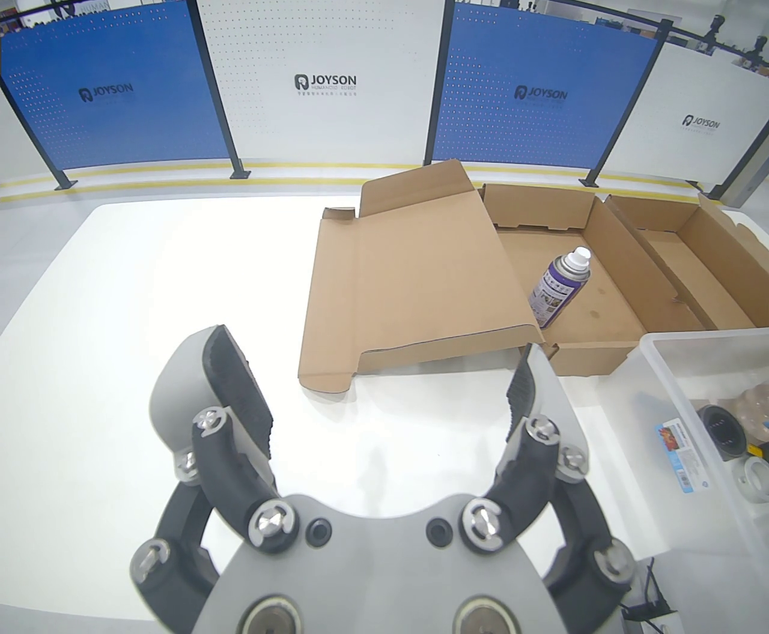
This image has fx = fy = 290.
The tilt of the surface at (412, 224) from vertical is 74 deg.
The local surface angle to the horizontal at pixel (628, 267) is 85 deg.
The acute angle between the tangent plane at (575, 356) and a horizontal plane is 88 deg.
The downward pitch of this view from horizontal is 52 deg.
